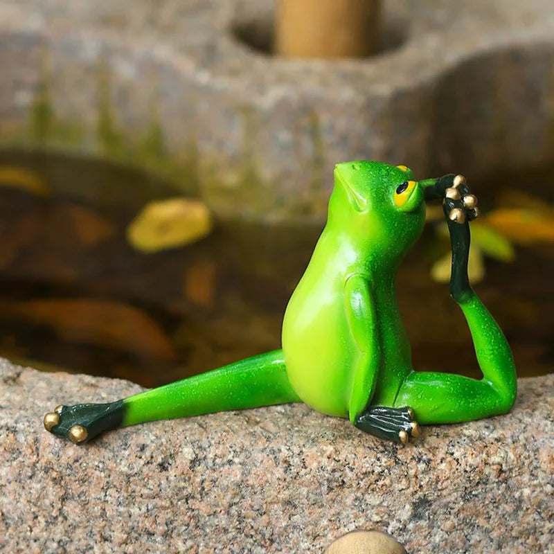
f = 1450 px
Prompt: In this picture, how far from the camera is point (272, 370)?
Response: 51.1 cm.

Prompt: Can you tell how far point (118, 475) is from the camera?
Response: 49.7 cm.

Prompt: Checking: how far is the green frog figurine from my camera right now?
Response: 48.7 cm.

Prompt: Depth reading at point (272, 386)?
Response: 51.2 cm.

